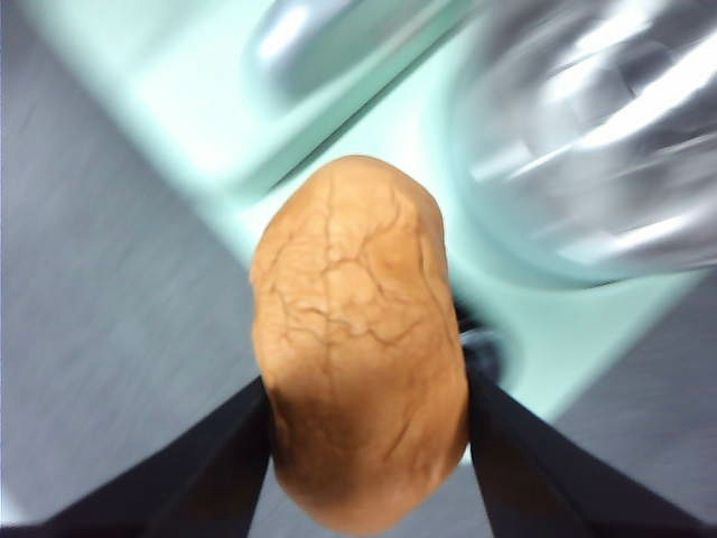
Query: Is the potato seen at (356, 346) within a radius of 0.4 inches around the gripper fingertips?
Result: no
